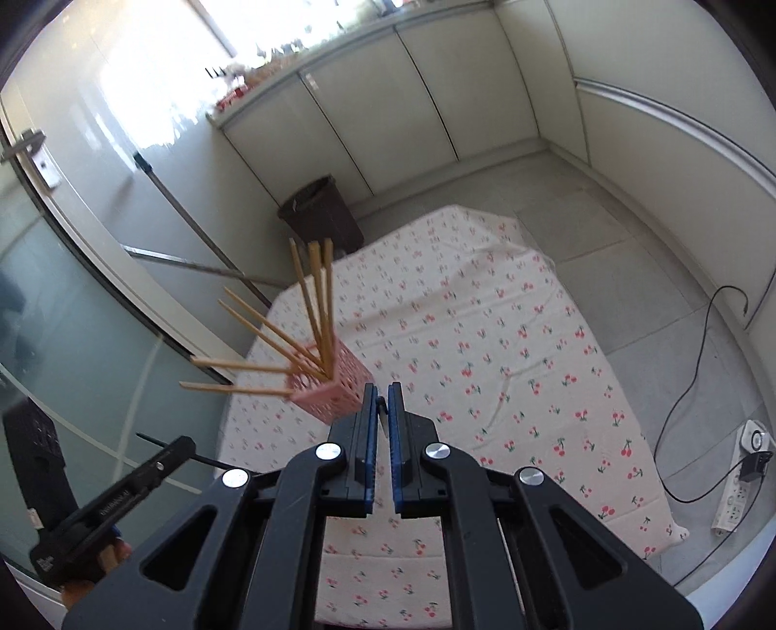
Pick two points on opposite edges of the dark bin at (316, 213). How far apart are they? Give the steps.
Real span ≈ 21.2 cm
Edge pixels: (297, 235), (348, 209)
Apparent span = √((348 - 297)² + (235 - 209)²) = 57 px
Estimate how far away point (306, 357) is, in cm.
36.3
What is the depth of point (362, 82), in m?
0.84
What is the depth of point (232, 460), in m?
0.43
